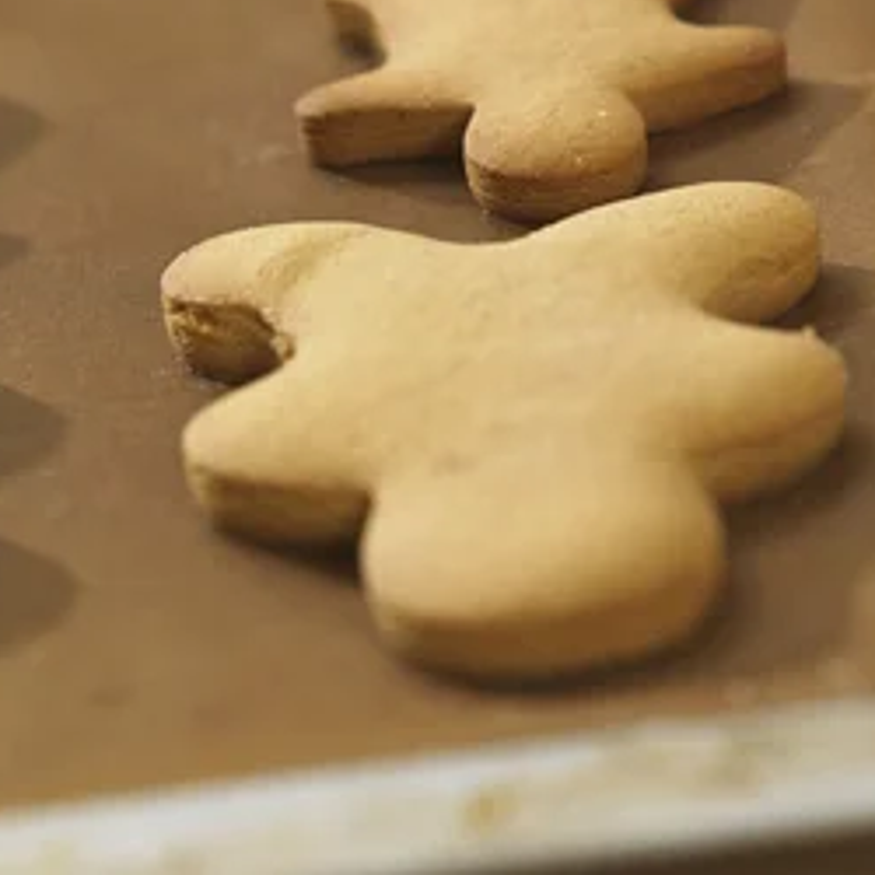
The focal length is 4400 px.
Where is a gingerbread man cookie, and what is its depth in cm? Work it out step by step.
Position in the image: (512, 418)
Edge pixels: (190, 425), (841, 404)
Apparent span = √((841 - 190)² + (425 - 404)²) = 651 px
Real span ≈ 7.5 cm
Depth = focal length × real span / apparent span = 4400 × 7.5 / 651 = 50.7 cm
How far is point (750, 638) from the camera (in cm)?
48.3
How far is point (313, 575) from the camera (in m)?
0.504
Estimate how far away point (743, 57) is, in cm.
58.3
